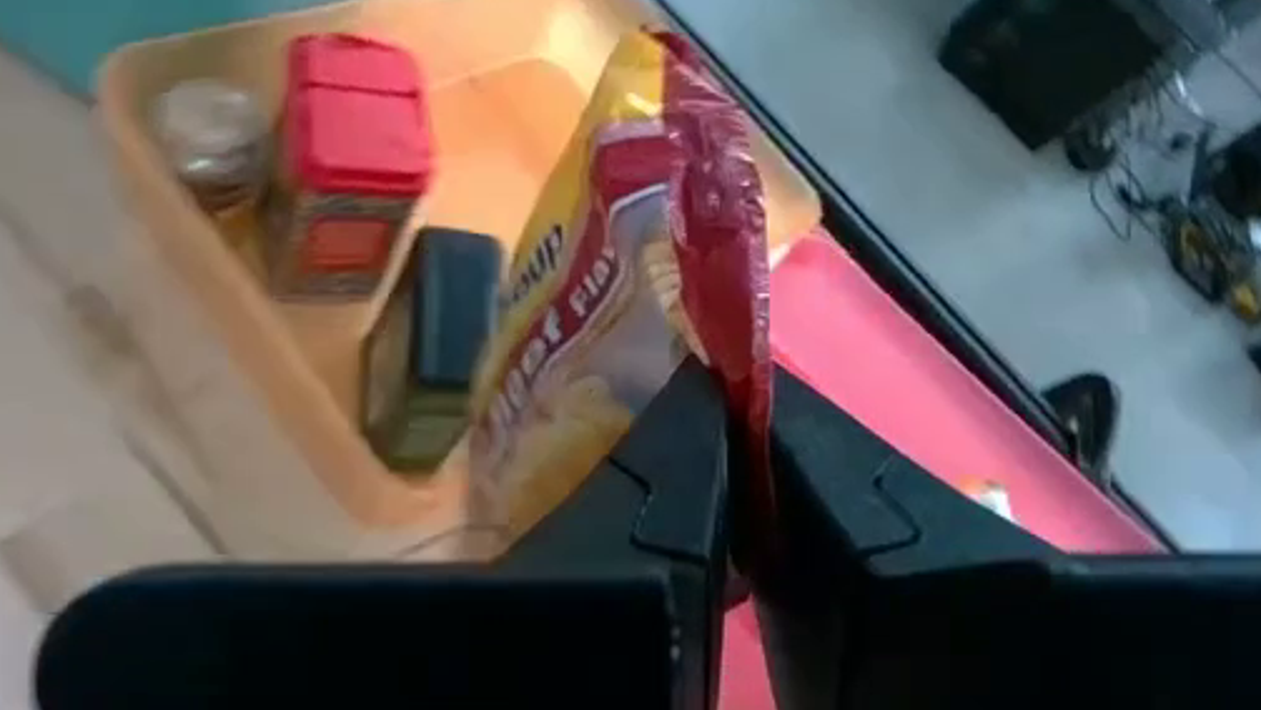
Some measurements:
Q1. Does the red-capped jar measure less than 4 in in width?
A: No B: Yes
A1. B: Yes

Q2. Is the red-capped jar farther from or closer to the camera than the orange bin at pixel (x=510, y=36)? State which.
A: closer B: farther
A2. A: closer

